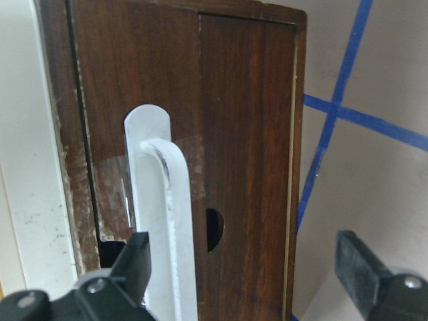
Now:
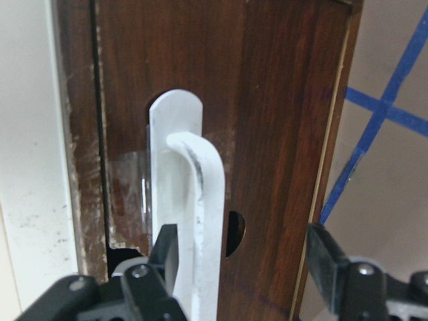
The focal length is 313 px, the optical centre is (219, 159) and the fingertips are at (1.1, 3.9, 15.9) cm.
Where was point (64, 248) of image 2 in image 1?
[62, 242]
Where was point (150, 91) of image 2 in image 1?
[124, 107]
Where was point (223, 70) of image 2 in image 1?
[185, 87]
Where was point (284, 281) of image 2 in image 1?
[271, 276]
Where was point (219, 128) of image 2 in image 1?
[187, 134]
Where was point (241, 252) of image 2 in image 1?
[223, 247]
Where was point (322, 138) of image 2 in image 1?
[288, 140]
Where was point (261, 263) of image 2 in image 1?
[245, 258]
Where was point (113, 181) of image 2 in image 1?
[99, 182]
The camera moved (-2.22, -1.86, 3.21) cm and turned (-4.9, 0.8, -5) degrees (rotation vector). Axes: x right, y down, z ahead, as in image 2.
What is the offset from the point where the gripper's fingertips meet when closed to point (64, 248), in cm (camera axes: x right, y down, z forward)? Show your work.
Match in image 1: (62, 242)
Lens distortion: small
With the camera's turn undone = (62, 242) rotated by (4.9, -0.8, 5) degrees = (54, 201)
Shift in y = 201 - 248 = -47 px
Pixels from centre = 201 - 159 = 42 px
Depth = (focal length * move down - pixels from centre * move ahead) / shift = (313 * (-1.86) - 42 * 3.21) / (-47) = (-582.18 - 134.82) / (-47) = -717 / (-47) = 15.3 cm
Right of the camera = (x - centre x) * depth / focal length = (64 - 219) * 15.3 / 313 = -7.6 cm
Down from the camera = (y - centre y) * depth / focal length = (248 - 159) * 15.3 / 313 = 4.4 cm
From the fingertips = (right, down, depth) - fingertips = (-7.6, 4.4, 15.3) - (1.1, 3.9, 15.9) = (-8.7, 0.5, -0.6) cm
Between the fingers? no
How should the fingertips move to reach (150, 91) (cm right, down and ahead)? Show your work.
Match in image 1: (124, 107)
Lens distortion: small
With the camera's turn undone = (124, 107) rotated by (4.9, -0.8, 5) degrees = (124, 70)
Shift in x = 124 - 150 = -26 px
Pixels from centre = 124 - 219 = -95 px
Depth = (focal length * move right - pixels from centre * move ahead) / shift = (313 * (-2.22) - (-95) * 3.21) / (-26) = (-694.86 - (-304.95)) / (-26) = -389.91 / (-26) = 15.0 cm
Right of the camera = (x - centre x) * depth / focal length = (150 - 219) * 15.0 / 313 = -3.3 cm
Down from the camera = (y - centre y) * depth / focal length = (91 - 159) * 15.0 / 313 = -3.3 cm
From the fingertips = (right, down, depth) - fingertips = (-3.3, -3.3, 15.0) - (1.1, 3.9, 15.9) = (-4.4, -7.2, -0.9) cm
Between the fingers? no
